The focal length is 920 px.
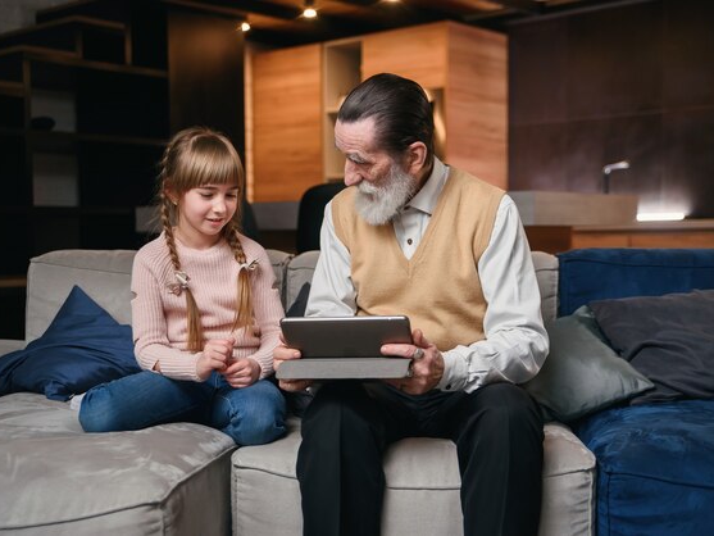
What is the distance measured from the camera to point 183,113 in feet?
18.1

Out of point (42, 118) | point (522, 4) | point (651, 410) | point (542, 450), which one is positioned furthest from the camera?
point (522, 4)

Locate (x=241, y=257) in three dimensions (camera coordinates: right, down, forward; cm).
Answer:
(-29, -3, 230)

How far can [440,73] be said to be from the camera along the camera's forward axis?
6.02m

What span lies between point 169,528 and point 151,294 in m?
0.68

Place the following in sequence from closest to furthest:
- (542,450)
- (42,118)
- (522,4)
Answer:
(542,450), (42,118), (522,4)

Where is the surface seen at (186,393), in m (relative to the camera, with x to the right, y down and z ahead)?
(-0.40, 0.29, 2.12)

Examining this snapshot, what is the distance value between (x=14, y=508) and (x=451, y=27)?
194 inches

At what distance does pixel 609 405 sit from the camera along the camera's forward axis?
2.19 metres

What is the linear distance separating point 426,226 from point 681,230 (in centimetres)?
307

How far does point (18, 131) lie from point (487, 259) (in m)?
3.32

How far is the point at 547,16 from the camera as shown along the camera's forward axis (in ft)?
21.6

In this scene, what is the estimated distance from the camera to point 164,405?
2075 millimetres

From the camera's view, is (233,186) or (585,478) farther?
(233,186)

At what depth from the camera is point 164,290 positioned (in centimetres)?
222

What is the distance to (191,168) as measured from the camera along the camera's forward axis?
220cm

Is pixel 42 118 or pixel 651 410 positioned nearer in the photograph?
pixel 651 410

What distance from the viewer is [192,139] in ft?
7.38

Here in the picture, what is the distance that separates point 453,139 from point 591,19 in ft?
4.54

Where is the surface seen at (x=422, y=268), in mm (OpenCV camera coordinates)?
(143, 1, 2010)

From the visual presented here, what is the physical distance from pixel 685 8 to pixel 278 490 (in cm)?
521

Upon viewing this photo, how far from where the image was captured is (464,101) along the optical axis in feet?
20.3
